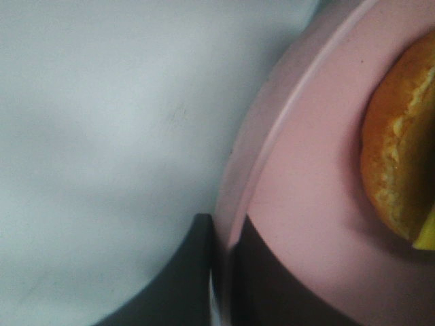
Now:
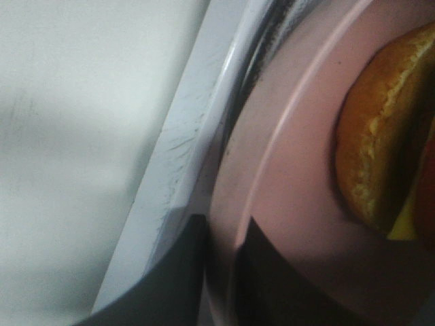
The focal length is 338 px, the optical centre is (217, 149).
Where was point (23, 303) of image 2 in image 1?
[149, 241]
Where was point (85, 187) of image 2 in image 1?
[201, 165]
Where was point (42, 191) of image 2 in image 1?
[177, 163]
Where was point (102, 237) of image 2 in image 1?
[203, 204]
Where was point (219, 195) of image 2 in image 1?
moved
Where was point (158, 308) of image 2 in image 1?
on the gripper
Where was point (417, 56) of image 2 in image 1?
out of view
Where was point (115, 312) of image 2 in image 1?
on the gripper
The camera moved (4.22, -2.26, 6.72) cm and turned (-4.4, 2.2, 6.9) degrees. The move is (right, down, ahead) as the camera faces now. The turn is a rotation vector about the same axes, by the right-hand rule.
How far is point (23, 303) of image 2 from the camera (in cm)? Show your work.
In image 1: (149, 241)
Lens distortion: small
Without the rotation = (149, 241) rotated by (4.4, -2.2, -6.9) degrees = (147, 222)
Parallax in x = 147 - 23 = 124 px
Pixels from centre = 147 - 217 = -70 px
Depth = (focal length * move right - pixels from centre * move ahead) / parallax = (338 * 4.22 - (-70) * 6.72) / 124 = (1426.36 - (-470.4)) / 124 = 1896.76 / 124 = 15.3 cm
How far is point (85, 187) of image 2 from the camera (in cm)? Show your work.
In image 1: (201, 165)
Lens distortion: small
Without the rotation = (201, 165) rotated by (4.4, -2.2, -6.9) degrees = (188, 142)
Parallax in x = 188 - 85 = 103 px
Pixels from centre = 188 - 217 = -29 px
Depth = (focal length * move right - pixels from centre * move ahead) / parallax = (338 * 4.22 - (-29) * 6.72) / 103 = (1426.36 - (-194.88)) / 103 = 1621.24 / 103 = 15.7 cm
